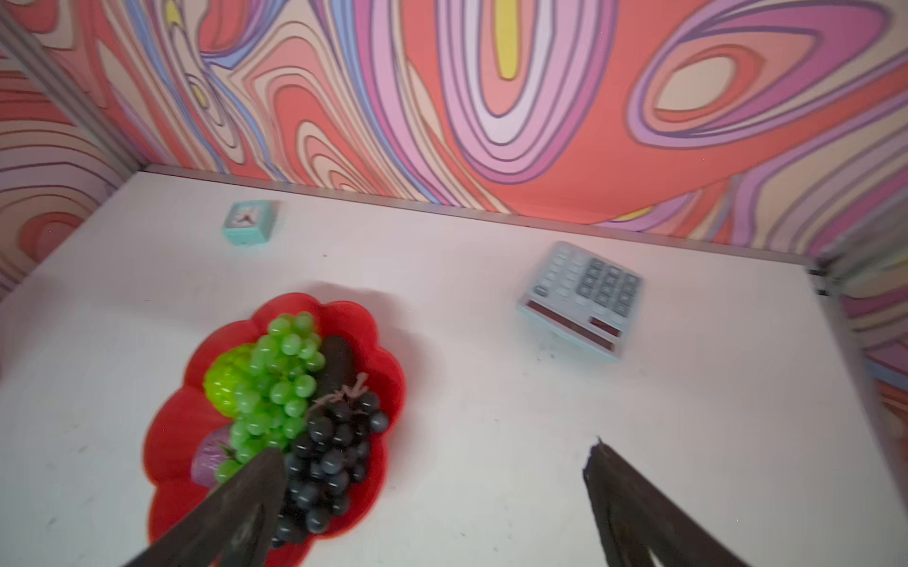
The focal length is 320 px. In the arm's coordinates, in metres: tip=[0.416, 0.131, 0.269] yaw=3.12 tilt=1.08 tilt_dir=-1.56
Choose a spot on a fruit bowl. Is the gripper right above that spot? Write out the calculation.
Fruit bowl: pixel (187, 418)
Spot straight below the gripper: (456, 504)
Gap right in the image: about -0.280 m
Gap up in the image: about 0.068 m
Image right, in the arm's axes = (cos(yaw), sin(yaw)) = (cos(3.12), sin(3.12)) = (-1.000, 0.022)
Image up, in the arm's axes = (-sin(yaw), cos(yaw)) = (-0.022, -1.000)
Move = gap right * image right + gap up * image up = -0.280 * (-1.000, 0.022) + 0.068 * (-0.022, -1.000) = (0.279, -0.074) m
New position = tip + move = (0.416, 0.131) + (0.279, -0.074) = (0.695, 0.057) m
Length of the move = sqrt(0.279^2 + (-0.074)^2) = 0.289 m
Lined up (within 0.02 m)? 0.289 >= 0.02, so no
